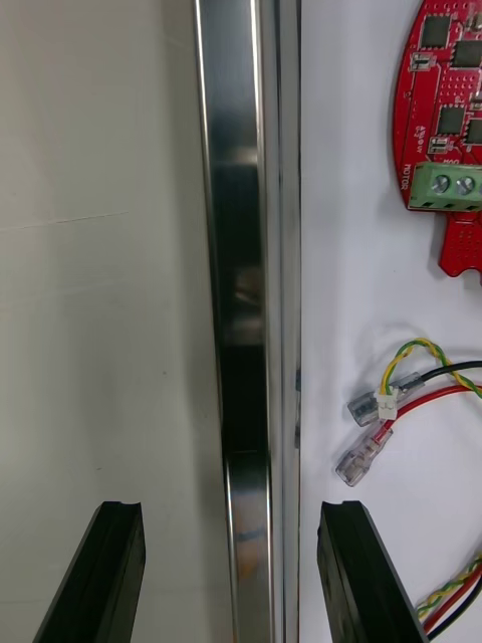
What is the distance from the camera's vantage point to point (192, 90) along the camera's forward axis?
9.3 cm

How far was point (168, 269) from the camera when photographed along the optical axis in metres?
0.106

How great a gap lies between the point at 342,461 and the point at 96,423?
0.077 meters

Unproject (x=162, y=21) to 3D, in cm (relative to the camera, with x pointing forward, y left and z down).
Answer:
(8.9, 1.6, -6.8)

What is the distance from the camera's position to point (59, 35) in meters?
0.088

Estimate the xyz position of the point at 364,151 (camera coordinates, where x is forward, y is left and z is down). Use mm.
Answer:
(97, -32, -42)

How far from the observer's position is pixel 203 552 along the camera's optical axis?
137 mm

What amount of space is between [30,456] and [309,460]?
87mm

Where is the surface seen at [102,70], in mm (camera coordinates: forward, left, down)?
(91, 30, -58)

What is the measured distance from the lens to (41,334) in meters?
0.110

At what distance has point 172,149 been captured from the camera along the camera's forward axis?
97mm

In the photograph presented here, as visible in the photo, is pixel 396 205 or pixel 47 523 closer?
pixel 396 205

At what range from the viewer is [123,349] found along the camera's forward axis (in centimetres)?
11.3

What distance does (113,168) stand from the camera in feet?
0.321

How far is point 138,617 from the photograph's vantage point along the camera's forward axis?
150mm

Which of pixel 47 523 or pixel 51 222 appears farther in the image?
pixel 47 523

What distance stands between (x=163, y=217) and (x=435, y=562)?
14.9 cm

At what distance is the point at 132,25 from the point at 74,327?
7.5 centimetres

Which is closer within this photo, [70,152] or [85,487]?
[70,152]

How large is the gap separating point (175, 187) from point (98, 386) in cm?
6.1

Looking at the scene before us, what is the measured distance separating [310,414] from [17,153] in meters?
0.105
